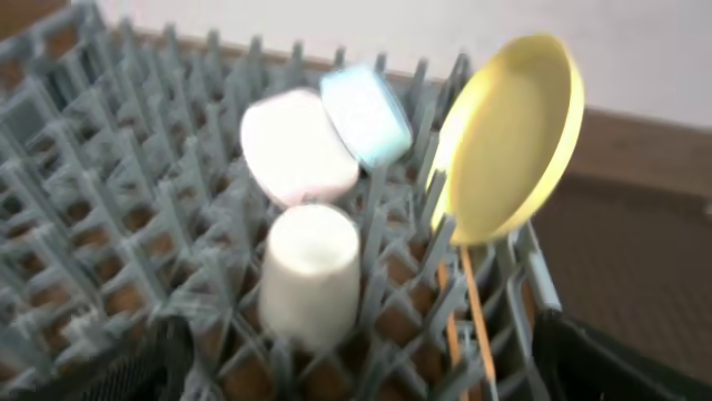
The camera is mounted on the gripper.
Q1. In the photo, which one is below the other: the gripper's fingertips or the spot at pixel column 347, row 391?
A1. the spot at pixel column 347, row 391

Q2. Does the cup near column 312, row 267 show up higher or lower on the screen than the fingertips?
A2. higher

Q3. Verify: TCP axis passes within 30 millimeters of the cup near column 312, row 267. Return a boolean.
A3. false

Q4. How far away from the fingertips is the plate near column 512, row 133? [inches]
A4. 10.6 inches

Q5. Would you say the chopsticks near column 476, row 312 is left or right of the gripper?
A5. right

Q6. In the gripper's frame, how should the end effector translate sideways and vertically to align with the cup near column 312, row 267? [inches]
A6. 1.0 inches left, 2.2 inches down

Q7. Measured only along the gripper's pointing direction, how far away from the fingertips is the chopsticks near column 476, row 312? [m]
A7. 0.159 meters

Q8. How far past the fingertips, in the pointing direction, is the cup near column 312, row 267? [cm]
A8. 10.2 centimeters

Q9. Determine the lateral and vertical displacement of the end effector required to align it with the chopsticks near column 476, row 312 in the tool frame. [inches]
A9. 3.9 inches right, 5.7 inches down

